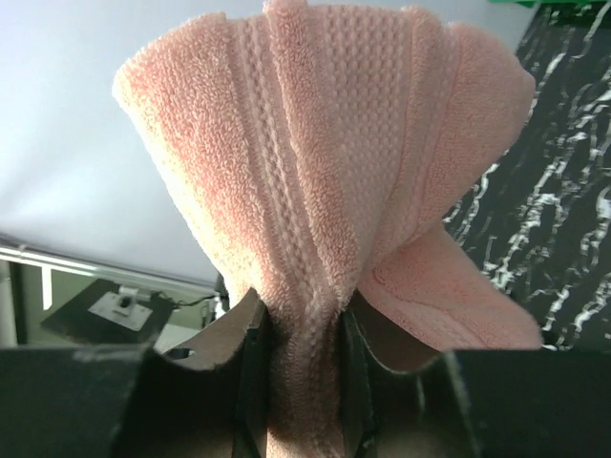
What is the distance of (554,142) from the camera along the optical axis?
18.50 inches

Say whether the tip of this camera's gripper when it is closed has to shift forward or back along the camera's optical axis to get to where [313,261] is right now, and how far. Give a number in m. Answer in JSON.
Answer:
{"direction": "back", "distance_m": 0.043}

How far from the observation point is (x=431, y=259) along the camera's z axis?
13.9 cm

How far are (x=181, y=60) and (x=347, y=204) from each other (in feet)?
0.193

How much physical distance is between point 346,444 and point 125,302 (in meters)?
0.869

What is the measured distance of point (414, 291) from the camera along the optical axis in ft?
0.442

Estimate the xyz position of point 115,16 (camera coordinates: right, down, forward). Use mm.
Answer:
(-305, -342, 583)

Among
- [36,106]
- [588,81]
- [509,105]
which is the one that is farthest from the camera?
[36,106]

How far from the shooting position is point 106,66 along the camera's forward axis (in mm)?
619

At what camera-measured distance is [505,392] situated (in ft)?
0.105

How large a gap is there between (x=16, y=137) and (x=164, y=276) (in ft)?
1.239

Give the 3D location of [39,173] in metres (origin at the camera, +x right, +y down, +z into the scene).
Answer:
(-0.517, -0.115, 0.708)

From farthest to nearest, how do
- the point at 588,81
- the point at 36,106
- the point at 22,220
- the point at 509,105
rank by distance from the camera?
the point at 22,220 > the point at 36,106 > the point at 588,81 > the point at 509,105

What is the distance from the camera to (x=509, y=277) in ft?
1.614

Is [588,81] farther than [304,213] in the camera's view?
Yes

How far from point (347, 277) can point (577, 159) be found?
0.452 meters

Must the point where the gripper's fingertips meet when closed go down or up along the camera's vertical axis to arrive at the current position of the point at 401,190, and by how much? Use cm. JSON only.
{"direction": "up", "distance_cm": 3.3}

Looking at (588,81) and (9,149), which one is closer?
(588,81)

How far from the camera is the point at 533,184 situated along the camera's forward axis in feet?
1.602

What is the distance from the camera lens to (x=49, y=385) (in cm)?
3.2

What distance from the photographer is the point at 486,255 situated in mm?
549

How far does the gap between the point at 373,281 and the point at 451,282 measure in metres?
0.030

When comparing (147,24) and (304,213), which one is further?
(147,24)

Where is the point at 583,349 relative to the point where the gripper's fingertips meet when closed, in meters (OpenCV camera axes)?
(0.273, 0.096, 0.216)

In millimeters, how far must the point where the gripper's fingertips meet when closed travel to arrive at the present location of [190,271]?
730

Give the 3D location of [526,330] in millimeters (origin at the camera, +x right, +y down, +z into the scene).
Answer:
(75, 34, 128)

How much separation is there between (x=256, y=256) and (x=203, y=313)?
2.795ft
